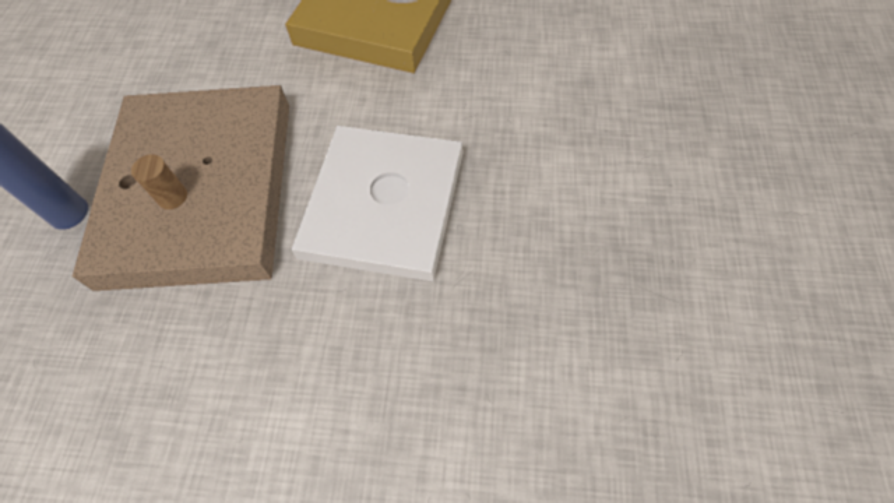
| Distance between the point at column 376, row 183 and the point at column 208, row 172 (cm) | 9 |
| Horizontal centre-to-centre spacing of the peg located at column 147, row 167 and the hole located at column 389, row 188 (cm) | 11 |
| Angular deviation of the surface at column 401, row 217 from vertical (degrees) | 90 |
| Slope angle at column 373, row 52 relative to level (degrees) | 90 |
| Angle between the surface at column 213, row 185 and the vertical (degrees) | 90 |
